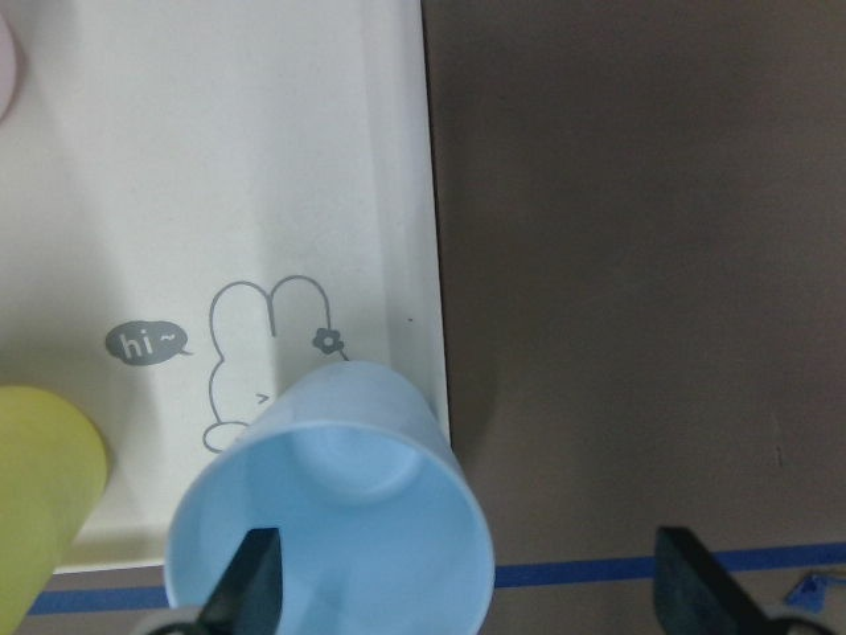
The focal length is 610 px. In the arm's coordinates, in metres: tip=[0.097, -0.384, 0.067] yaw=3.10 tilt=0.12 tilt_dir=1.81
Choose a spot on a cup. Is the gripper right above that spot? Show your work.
Cup: pixel (348, 466)
Spot straight below the gripper: (473, 539)
Gap right in the picture ≈ -0.039 m
Gap up in the picture ≈ -0.010 m, ignoring height (the point only appears above the landing spot because of the viewpoint)
Picture right, in the arm's axes = (cos(yaw), sin(yaw)) = (cos(3.10), sin(3.10)) = (-0.999, 0.042)
Picture up, in the arm's axes = (-sin(yaw), cos(yaw)) = (-0.042, -0.999)
Move = gap right * picture right + gap up * picture up = -0.039 * (-0.999, 0.042) + (-0.010) * (-0.042, -0.999) = (0.039, 0.008) m
New position = tip + move = (0.097, -0.384) + (0.039, 0.008) = (0.136, -0.376) m
Distance to move = sqrt(0.039^2 + 0.008^2) = 0.040 m
Lined up (within 0.02 m)? 0.040 >= 0.02, so no
